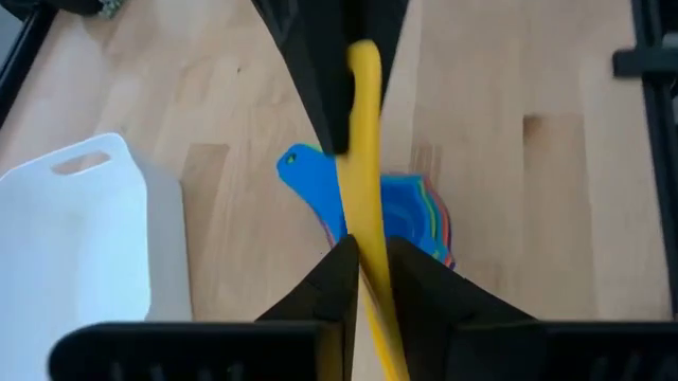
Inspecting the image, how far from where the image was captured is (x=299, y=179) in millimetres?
251

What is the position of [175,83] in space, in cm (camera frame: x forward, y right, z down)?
(39.9, -19.5, -13.0)

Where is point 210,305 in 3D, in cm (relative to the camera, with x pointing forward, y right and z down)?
(30.4, -11.7, 9.9)

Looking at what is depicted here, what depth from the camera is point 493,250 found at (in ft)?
0.88

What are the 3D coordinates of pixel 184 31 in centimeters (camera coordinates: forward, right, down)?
(42.3, -19.5, -20.2)

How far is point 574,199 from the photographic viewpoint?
26.7 cm

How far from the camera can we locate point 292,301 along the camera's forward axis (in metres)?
0.07

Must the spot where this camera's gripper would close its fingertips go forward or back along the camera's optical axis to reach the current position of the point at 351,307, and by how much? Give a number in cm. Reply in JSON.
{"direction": "back", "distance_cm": 4.0}

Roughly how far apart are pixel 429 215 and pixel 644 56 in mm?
239

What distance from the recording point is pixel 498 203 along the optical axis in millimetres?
278

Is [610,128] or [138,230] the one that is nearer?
[610,128]

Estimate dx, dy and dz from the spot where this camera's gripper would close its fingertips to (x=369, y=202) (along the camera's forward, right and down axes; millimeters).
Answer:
(-16, -3, -17)

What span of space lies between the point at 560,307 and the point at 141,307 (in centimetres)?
35.4

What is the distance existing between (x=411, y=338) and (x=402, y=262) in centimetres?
1.8

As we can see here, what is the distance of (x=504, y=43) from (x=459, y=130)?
10.0cm

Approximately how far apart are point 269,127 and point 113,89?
0.23 meters

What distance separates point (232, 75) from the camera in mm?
383

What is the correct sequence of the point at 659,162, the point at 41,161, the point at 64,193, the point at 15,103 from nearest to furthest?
the point at 659,162
the point at 41,161
the point at 64,193
the point at 15,103

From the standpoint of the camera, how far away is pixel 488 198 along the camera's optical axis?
0.923 feet

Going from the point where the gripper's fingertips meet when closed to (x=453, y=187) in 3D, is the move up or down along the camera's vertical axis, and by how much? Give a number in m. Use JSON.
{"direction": "up", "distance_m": 0.024}

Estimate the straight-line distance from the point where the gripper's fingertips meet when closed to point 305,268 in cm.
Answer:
19.7

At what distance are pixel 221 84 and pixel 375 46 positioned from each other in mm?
333

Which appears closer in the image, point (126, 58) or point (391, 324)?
point (391, 324)

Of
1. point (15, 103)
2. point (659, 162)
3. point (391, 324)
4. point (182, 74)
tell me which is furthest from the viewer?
point (15, 103)

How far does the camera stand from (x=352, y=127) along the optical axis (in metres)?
0.09

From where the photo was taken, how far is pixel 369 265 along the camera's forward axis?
0.10 m

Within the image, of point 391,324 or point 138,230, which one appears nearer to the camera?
point 391,324
